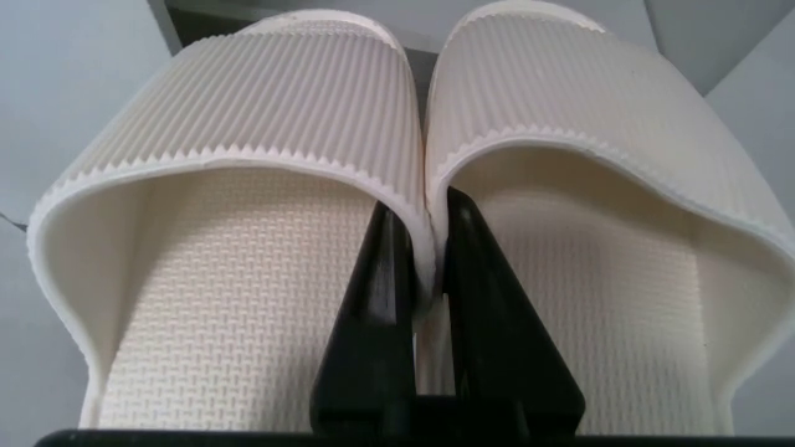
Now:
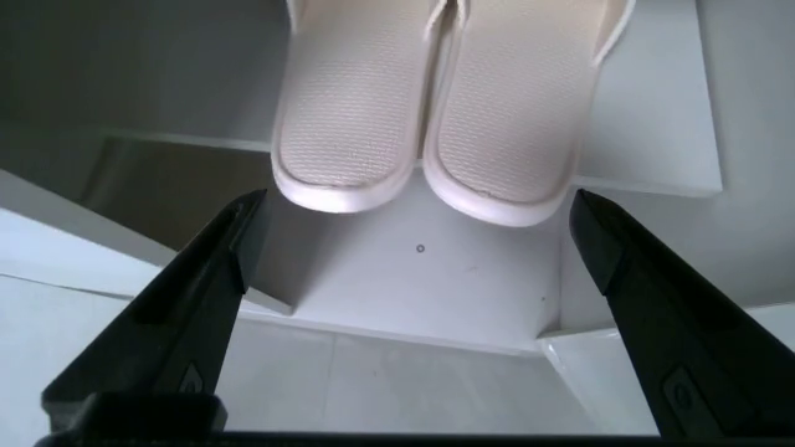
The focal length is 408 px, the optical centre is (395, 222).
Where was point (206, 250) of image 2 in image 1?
on the gripper
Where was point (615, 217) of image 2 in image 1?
on the gripper
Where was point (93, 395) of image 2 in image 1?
on the gripper
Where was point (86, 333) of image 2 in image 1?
[24, 311]
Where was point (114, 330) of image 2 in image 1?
on the gripper
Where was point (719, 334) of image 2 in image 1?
on the gripper
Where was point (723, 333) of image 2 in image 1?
on the gripper
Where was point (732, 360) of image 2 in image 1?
on the gripper
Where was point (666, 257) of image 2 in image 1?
on the gripper
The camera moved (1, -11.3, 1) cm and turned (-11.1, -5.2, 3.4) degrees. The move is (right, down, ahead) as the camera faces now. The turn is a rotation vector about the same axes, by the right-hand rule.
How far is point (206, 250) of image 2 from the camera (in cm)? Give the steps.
Same point in image 1: it moves with the camera, so can't triangulate
Estimated depth ≈ 9.3 cm
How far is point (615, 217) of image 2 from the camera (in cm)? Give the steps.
Same point in image 1: it moves with the camera, so can't triangulate
Estimated depth ≈ 10.7 cm
